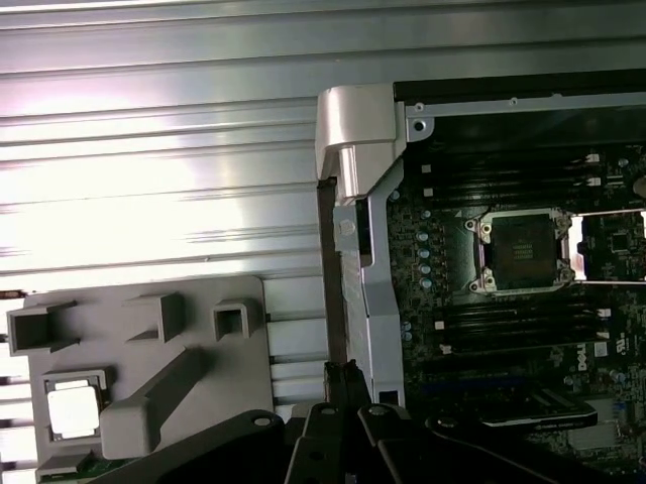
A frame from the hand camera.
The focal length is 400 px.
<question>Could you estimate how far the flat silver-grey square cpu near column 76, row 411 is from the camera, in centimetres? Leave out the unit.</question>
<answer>34.7</answer>
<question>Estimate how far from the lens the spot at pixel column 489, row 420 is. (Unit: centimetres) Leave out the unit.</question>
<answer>29.1</answer>
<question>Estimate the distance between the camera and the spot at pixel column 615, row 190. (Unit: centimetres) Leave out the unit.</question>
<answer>36.1</answer>
